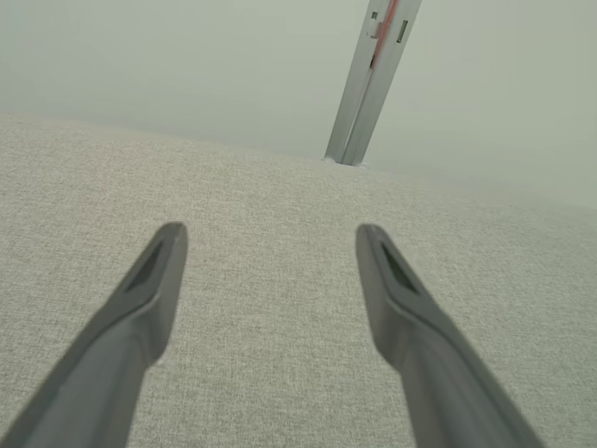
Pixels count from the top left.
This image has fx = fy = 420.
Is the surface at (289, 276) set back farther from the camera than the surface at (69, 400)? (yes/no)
yes
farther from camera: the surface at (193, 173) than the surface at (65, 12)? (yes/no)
no
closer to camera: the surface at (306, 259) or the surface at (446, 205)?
surface at (306, 259)
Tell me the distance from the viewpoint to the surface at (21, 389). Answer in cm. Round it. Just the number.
19
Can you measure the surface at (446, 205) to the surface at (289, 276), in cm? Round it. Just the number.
23
